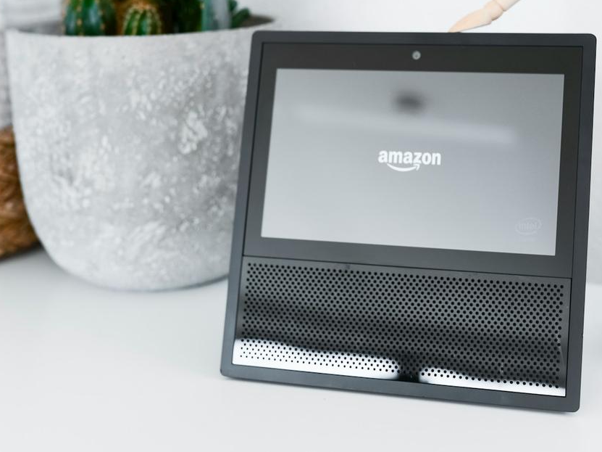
1. depth from camera for the black bezel frame near 465,262
(in millimetres)
About 729 millimeters.
2. the camera and the concrete plant pot near 132,151 less than 2000 millimeters apart? Reply YES or NO.
YES.
3. What's the range from the camera to the amazon echo show device near 415,215? (in millimetres)
About 742 millimeters.
4. depth of the perforated speaker grille near 403,325
(in millimetres)
About 730 millimeters.
